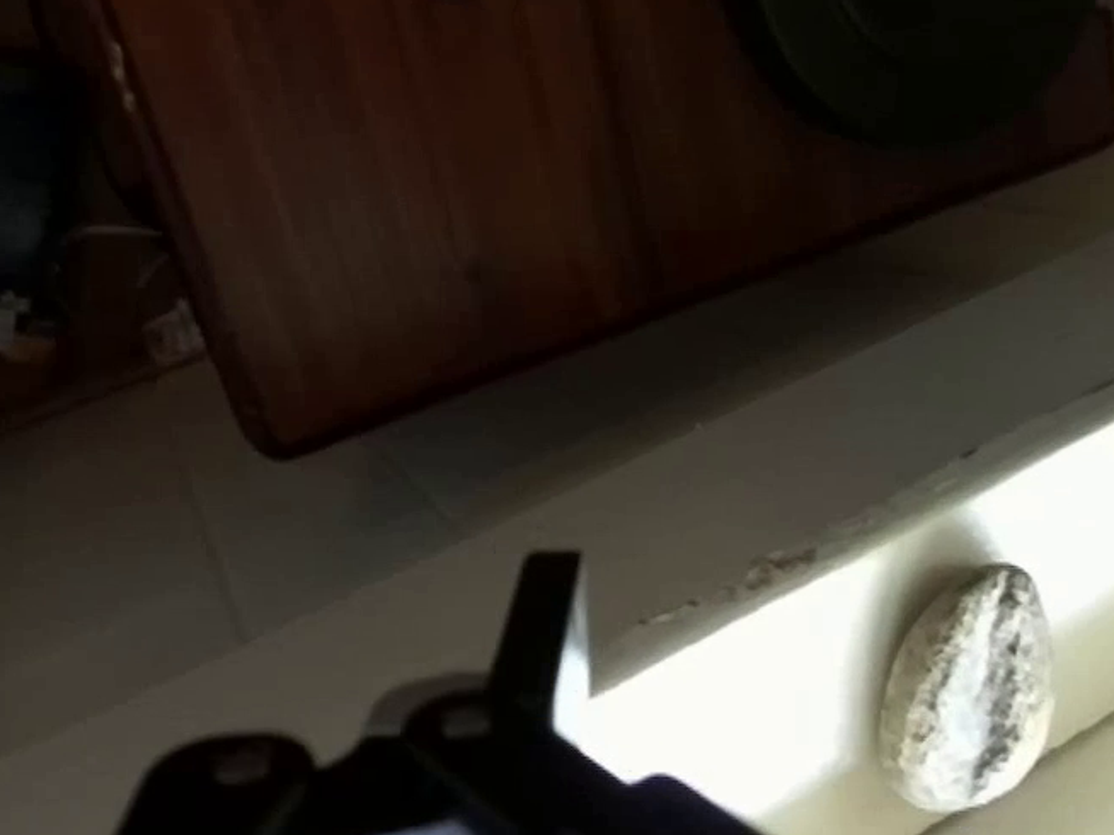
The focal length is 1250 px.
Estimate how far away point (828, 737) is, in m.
0.291
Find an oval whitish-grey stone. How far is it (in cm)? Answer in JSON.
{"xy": [968, 689], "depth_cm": 27.2}
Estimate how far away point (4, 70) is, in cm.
76.1
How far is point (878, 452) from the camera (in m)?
0.349
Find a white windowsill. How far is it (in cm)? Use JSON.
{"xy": [770, 704], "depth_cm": 28.1}
